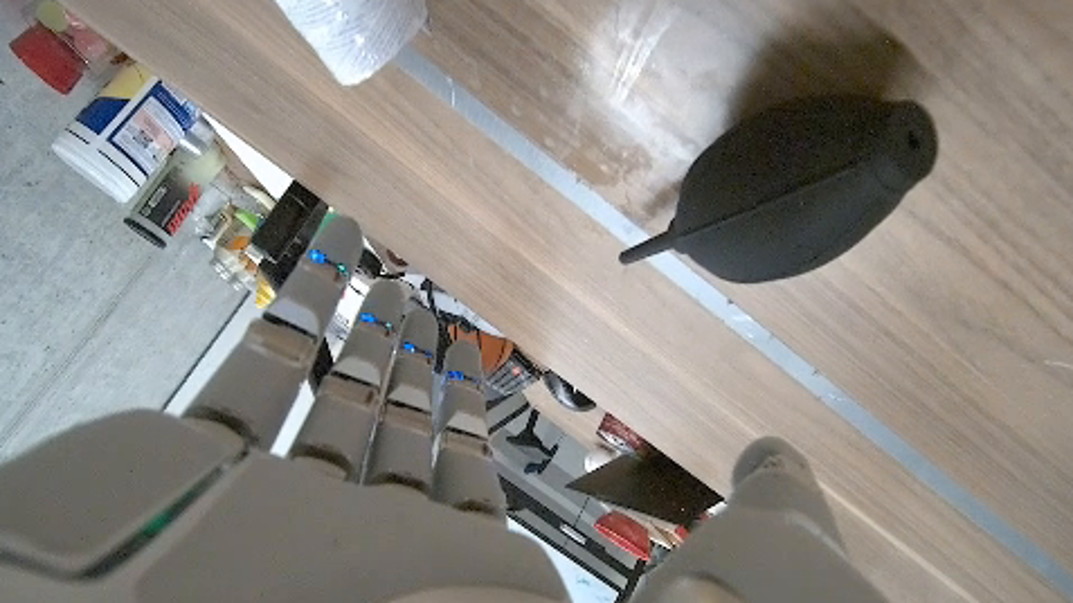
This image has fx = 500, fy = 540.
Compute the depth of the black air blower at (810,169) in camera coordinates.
0.136 metres

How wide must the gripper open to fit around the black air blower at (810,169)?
0.047 metres

